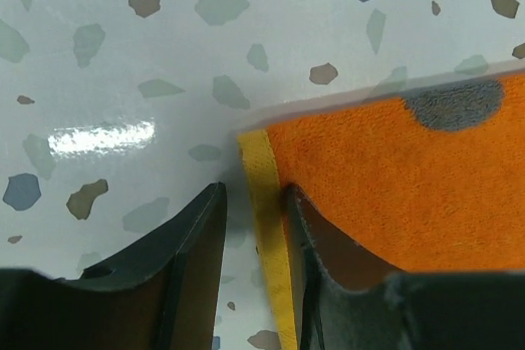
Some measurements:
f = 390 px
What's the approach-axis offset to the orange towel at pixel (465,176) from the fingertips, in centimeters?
About 0.9 cm.

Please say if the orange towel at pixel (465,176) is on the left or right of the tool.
I'm going with right.

